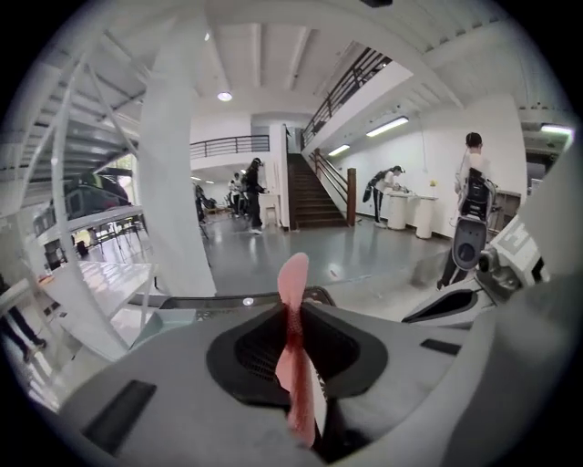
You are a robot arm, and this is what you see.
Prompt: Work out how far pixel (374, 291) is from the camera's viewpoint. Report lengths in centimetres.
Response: Approx. 113.9 cm.

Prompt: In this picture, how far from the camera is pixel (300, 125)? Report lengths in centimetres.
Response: Approx. 518.9 cm.

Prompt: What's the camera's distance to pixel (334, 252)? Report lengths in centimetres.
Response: Approx. 177.1 cm.

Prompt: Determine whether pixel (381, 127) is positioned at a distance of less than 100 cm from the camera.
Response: No.

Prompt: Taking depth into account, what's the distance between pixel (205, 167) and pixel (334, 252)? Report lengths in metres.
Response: Approx. 5.868 m.

